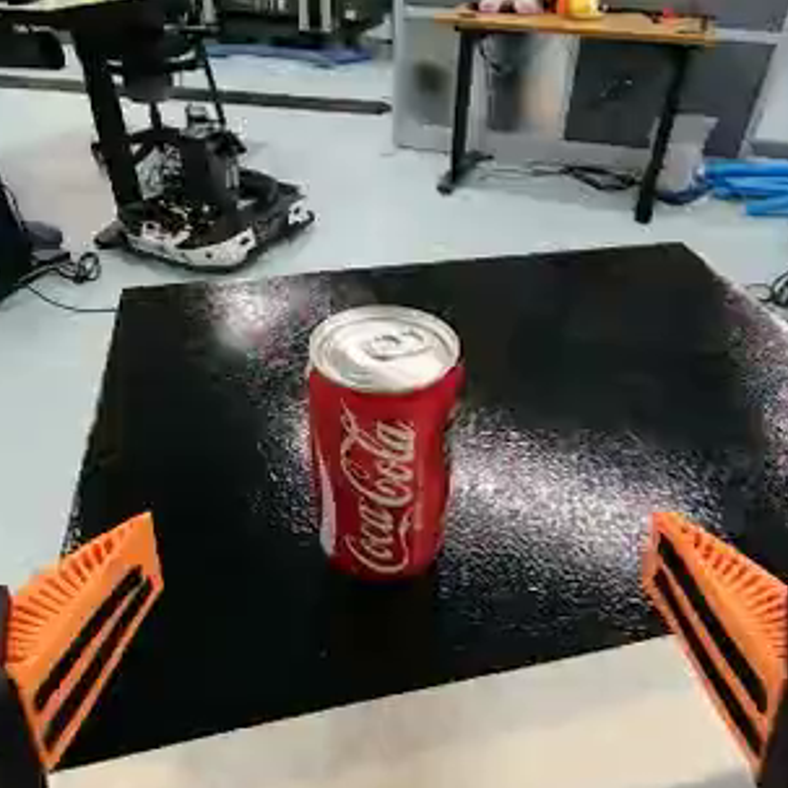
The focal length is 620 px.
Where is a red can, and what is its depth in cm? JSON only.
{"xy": [386, 367], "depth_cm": 21.5}
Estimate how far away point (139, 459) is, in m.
0.32
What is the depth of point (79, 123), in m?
3.56
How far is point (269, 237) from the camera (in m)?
2.27
